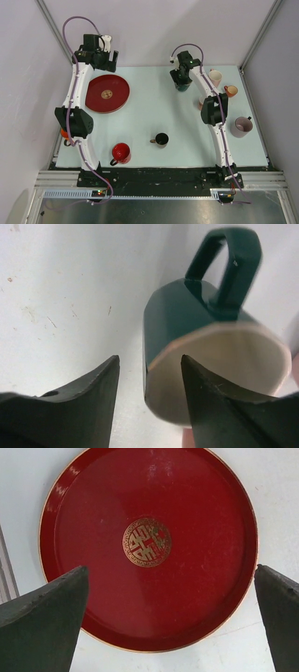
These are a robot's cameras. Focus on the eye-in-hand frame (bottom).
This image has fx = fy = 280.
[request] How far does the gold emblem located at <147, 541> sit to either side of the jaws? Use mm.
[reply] left: 37
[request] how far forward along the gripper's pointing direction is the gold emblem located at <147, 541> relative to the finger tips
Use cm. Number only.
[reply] 17.2
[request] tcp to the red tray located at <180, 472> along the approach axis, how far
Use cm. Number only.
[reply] 24.1
